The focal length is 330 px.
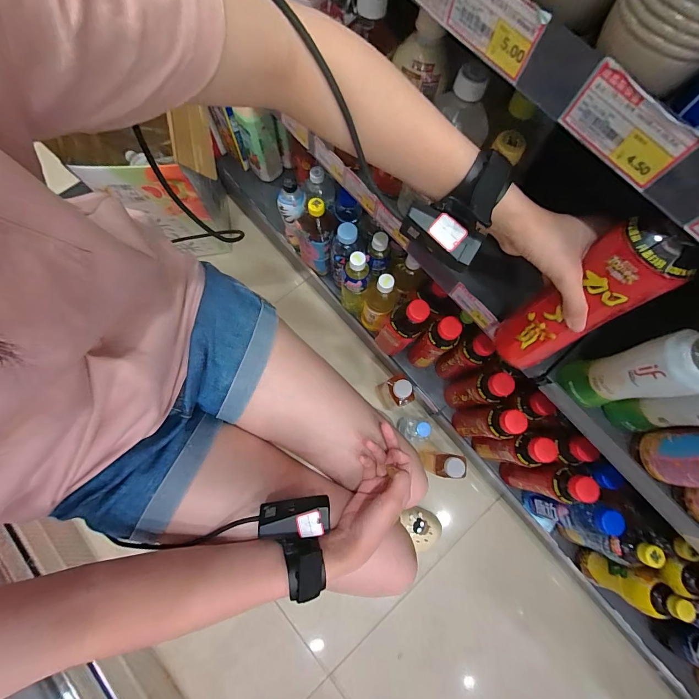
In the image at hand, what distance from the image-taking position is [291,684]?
2.485ft

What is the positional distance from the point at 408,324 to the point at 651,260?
0.414 meters

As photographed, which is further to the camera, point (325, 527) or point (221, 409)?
point (221, 409)

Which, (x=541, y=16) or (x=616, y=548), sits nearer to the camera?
(x=541, y=16)

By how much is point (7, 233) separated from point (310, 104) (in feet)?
0.636

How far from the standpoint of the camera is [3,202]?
14.4cm

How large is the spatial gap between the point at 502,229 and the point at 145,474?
1.343 ft

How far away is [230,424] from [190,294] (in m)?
0.163

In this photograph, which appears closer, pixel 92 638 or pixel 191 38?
pixel 191 38

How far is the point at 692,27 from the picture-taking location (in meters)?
0.163

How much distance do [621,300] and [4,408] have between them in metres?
0.433

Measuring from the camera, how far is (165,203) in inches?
29.42

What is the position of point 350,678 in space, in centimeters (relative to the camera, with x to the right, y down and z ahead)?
(0.2, 75.8, 77.0)

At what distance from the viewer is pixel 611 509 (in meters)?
0.549

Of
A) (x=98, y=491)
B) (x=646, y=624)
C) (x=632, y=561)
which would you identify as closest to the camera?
(x=98, y=491)

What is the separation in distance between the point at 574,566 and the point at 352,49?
3.023 feet

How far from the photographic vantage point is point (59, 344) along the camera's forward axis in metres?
0.206

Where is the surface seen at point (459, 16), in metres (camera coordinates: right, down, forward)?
(0.077, -0.234, 0.235)

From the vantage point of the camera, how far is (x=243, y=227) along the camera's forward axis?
3.455 feet

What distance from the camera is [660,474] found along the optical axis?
0.385 meters

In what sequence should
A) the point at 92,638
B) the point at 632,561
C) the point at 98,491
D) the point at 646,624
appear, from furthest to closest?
the point at 646,624 > the point at 632,561 > the point at 98,491 > the point at 92,638

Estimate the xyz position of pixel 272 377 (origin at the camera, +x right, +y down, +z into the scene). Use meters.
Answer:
(-0.089, 0.033, 0.387)

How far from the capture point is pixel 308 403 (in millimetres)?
389
